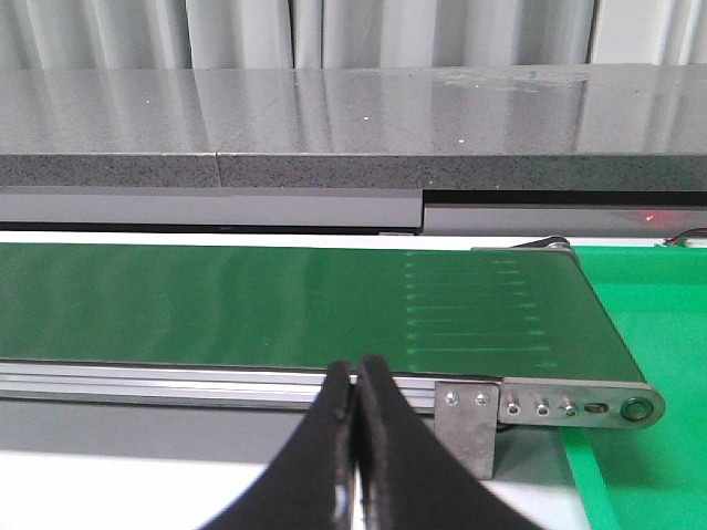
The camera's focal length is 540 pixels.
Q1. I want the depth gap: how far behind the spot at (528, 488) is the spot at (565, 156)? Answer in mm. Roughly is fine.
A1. Close to 242mm.

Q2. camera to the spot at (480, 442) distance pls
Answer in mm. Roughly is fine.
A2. 310mm.

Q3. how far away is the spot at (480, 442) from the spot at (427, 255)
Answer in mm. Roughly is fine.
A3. My estimate is 155mm.

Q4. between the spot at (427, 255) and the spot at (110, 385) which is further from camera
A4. The spot at (427, 255) is more distant.

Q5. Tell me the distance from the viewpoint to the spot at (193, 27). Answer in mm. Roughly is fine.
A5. About 1150mm from the camera.

